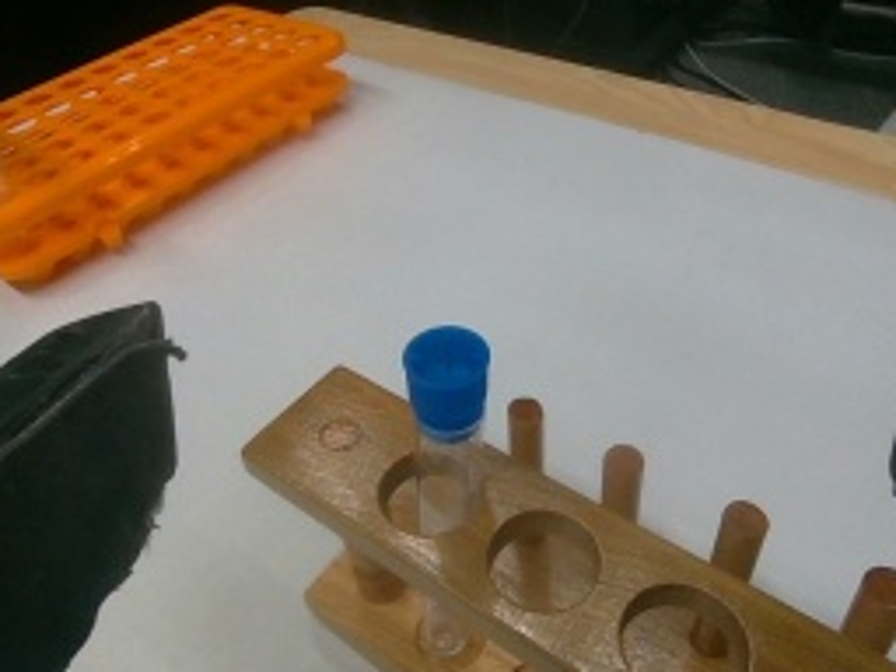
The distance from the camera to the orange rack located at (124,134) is 40.1 cm.
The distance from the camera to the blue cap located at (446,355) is 14.6 cm.
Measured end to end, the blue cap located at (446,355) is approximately 2.1 cm.
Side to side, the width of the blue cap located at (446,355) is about 1.4 cm.
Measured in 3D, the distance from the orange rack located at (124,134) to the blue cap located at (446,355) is 32.3 cm.
